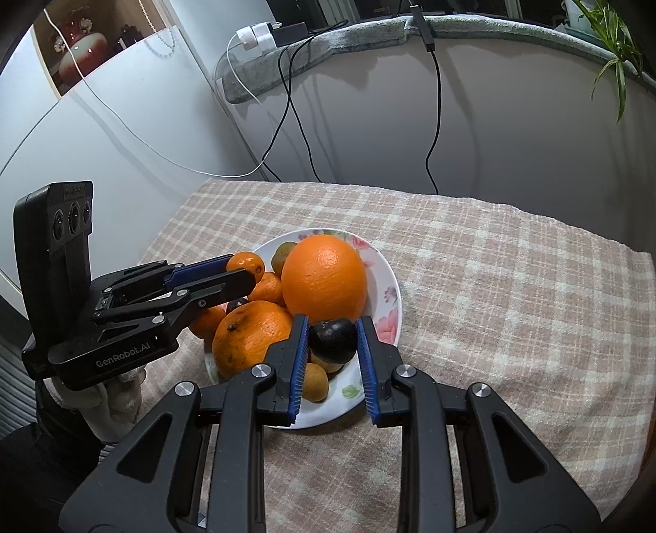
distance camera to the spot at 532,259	18 centimeters.
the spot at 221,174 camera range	57 centimeters.
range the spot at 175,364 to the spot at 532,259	40 centimeters.
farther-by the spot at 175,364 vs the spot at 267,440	8 centimeters.
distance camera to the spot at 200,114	46 centimeters.
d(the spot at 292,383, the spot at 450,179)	43 centimeters.
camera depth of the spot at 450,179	40 centimeters.
